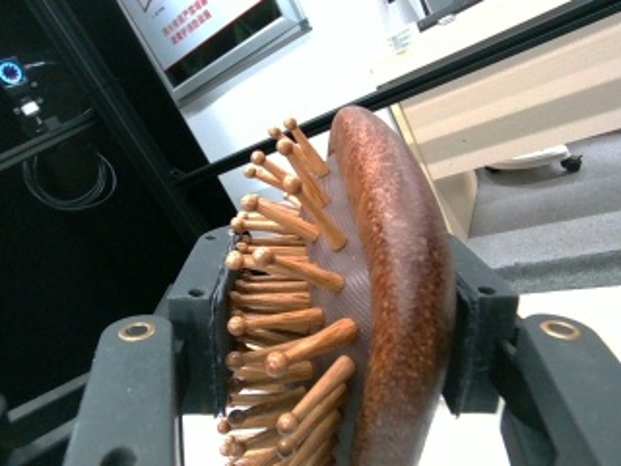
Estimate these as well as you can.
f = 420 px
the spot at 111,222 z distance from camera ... 1.35 metres
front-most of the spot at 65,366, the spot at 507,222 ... The spot at 65,366
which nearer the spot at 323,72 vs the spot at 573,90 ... The spot at 573,90
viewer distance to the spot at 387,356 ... 0.07 metres
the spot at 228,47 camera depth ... 1.35 metres
